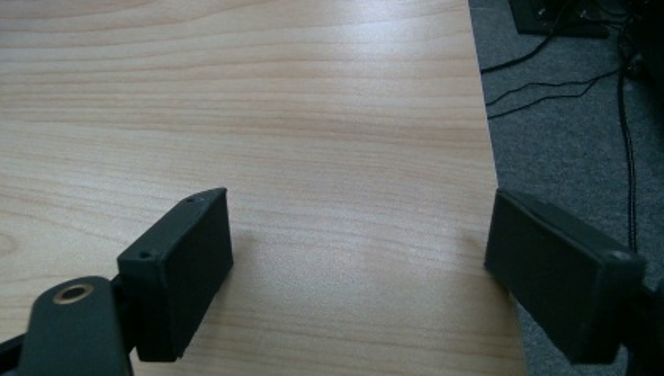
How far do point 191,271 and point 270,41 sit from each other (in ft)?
0.383

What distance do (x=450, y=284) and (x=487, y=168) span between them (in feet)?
0.148

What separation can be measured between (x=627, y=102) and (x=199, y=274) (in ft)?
4.717

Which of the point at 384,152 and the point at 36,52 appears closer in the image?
the point at 384,152

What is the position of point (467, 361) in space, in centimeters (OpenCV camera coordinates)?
(3.7, 4.8, 9.3)

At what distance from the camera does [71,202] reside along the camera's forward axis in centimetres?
11.5

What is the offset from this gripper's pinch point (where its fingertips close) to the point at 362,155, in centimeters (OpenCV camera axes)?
(0.2, -1.8, 1.1)

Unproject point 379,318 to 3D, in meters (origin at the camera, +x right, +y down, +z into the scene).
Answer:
(0.014, 0.038, 0.098)

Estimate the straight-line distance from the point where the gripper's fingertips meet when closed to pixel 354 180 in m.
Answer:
0.011

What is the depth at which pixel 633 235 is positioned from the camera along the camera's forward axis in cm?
88.0

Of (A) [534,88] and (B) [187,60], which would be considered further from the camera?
(A) [534,88]

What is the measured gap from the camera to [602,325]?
62mm

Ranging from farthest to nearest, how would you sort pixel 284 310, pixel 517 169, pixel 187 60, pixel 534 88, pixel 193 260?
1. pixel 534 88
2. pixel 517 169
3. pixel 187 60
4. pixel 284 310
5. pixel 193 260

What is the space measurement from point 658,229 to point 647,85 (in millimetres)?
539

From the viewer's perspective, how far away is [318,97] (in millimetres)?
136

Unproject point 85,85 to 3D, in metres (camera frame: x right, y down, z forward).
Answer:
(-0.102, -0.042, 0.140)

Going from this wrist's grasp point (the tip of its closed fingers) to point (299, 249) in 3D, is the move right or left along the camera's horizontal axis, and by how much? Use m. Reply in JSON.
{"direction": "left", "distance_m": 0.019}

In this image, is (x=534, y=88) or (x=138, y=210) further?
(x=534, y=88)

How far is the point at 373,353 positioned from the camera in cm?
9.4

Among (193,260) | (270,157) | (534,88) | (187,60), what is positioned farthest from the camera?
(534,88)

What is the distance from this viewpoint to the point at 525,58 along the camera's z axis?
118.0 cm

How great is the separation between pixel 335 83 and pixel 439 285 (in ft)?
0.286

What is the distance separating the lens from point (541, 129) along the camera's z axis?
1039 millimetres

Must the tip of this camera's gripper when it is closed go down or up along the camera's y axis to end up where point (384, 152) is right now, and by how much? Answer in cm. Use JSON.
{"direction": "up", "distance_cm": 1.9}

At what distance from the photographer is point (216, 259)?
0.263ft

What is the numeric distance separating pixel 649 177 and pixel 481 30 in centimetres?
71.7

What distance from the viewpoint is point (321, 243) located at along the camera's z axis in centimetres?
10.8
